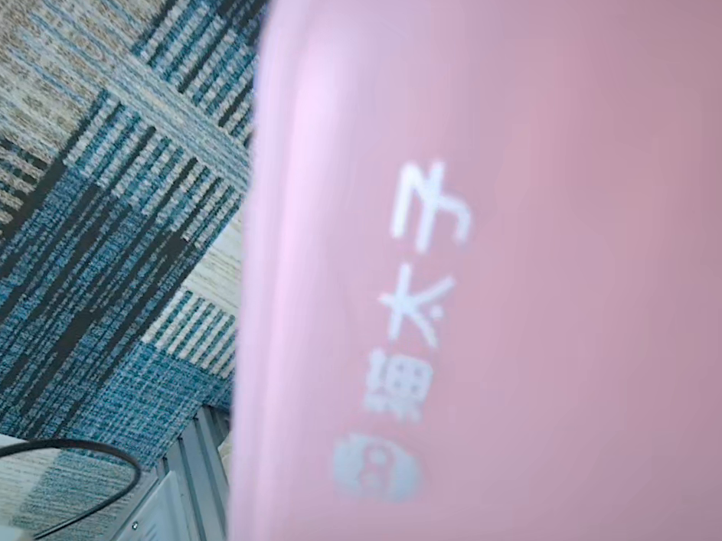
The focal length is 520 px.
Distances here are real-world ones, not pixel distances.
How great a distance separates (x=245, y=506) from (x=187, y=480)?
1.815 feet

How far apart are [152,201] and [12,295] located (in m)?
0.142

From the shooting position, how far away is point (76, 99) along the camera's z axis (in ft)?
1.516

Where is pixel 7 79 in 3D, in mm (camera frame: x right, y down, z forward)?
(-262, -130, 439)

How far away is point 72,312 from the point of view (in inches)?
20.68

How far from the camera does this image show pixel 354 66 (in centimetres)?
4.6

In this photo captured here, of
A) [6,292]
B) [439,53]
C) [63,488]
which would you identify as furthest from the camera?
[63,488]

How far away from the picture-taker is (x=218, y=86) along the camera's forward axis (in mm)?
498

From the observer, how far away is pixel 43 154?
46.8 centimetres

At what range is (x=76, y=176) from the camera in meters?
0.483

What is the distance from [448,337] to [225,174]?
1.648 feet

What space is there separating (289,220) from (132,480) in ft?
2.205

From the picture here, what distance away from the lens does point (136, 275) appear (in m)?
0.535

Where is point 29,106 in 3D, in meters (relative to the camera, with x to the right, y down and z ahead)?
(-0.254, -0.116, 0.452)

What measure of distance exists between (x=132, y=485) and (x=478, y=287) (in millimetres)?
683

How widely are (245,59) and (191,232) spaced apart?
161mm

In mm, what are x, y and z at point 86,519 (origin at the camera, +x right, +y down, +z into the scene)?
(-314, 274, 619)

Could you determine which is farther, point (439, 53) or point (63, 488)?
point (63, 488)

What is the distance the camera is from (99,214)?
1.649ft

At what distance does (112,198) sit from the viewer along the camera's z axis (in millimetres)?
501

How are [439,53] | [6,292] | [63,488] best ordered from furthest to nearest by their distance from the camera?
[63,488] → [6,292] → [439,53]

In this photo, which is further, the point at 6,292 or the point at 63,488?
the point at 63,488

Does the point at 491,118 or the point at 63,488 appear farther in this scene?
the point at 63,488
